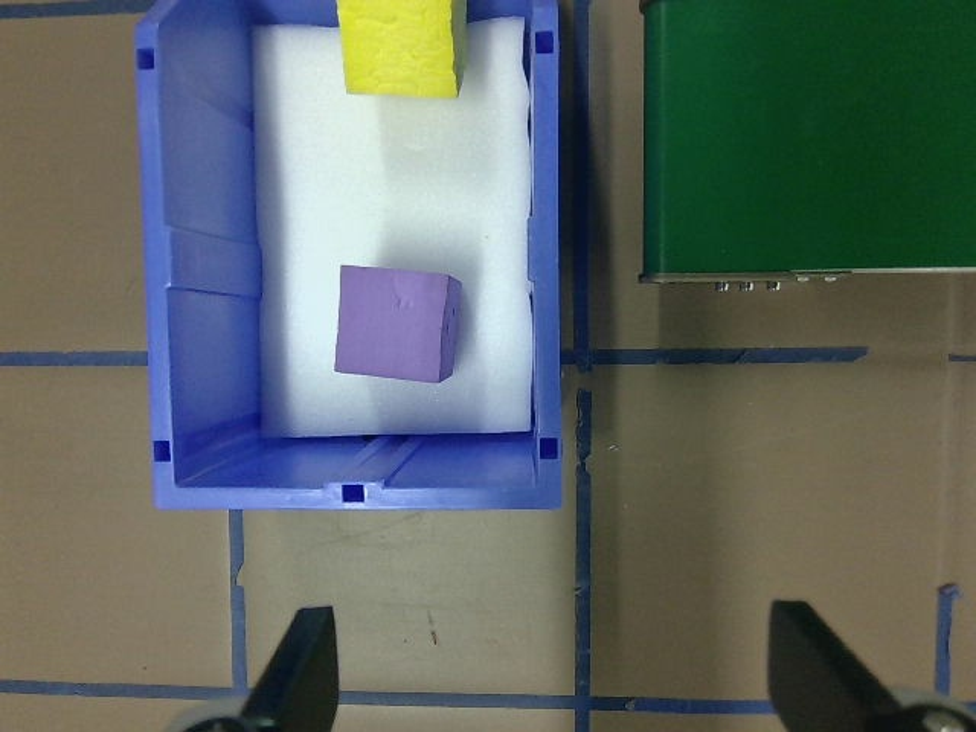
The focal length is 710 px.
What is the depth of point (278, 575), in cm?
48.8
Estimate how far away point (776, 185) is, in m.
0.381
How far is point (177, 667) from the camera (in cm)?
49.7
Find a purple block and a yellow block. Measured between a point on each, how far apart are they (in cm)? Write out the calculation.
Purple block: at (397, 322), depth ≈ 39.1 cm
Yellow block: at (400, 49), depth ≈ 37.3 cm
Difference across the image ≈ 14.3 cm
Depth difference = 39.1 - 37.3 = 1.8 cm
Straight-line distance = √(difference across the image² + depth difference²) = √(14.3² + 1.8²) = 14.4 cm
